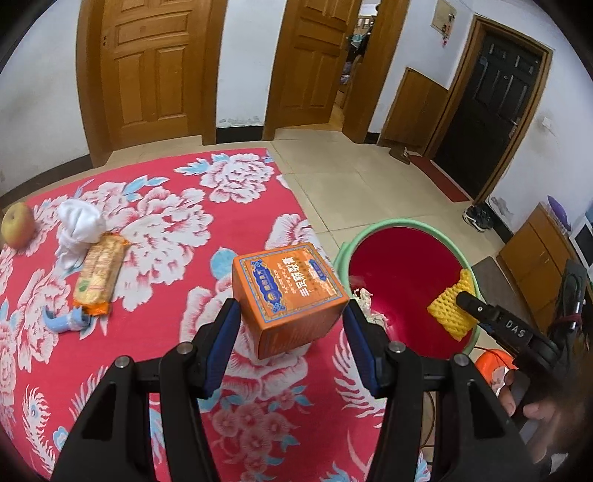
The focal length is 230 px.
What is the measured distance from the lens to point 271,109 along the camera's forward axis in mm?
1425

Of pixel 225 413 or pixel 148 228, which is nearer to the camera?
pixel 225 413

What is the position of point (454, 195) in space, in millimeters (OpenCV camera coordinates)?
(1514, -467, 1725)

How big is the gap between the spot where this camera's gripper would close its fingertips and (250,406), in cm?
9.4

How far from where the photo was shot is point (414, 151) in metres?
2.182

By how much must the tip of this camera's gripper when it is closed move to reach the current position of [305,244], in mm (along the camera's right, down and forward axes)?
(7, -36, 1)

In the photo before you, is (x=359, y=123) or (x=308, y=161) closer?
(x=308, y=161)

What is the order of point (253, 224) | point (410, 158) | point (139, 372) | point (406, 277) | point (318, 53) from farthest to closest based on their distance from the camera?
point (410, 158) > point (318, 53) > point (406, 277) > point (253, 224) > point (139, 372)

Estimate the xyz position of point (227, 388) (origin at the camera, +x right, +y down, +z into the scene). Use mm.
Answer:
(-52, 110, 146)

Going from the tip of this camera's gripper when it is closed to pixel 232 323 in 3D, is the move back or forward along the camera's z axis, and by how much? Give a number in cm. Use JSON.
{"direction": "back", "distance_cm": 3.1}

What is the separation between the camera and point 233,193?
294 mm

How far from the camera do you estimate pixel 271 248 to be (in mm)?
244

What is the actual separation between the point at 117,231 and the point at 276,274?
22.9 centimetres

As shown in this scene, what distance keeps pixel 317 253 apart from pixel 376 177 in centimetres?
161.2

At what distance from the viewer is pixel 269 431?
128mm

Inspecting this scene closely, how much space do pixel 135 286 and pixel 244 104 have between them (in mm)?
1528

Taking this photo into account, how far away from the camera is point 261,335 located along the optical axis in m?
0.098

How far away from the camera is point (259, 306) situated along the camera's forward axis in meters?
0.101

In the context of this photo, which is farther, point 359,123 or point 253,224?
point 359,123

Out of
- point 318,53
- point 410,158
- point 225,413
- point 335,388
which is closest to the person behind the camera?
point 225,413

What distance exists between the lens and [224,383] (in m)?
0.148

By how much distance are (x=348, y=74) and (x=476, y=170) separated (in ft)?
6.733

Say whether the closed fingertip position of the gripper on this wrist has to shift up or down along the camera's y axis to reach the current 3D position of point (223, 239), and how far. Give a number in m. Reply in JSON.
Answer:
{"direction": "up", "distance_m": 0.041}

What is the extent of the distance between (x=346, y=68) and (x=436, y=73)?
1386 mm

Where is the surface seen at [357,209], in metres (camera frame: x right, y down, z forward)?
(0.358, -0.202, 1.243)

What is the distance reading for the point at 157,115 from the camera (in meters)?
1.257

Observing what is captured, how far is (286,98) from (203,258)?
1.876 metres
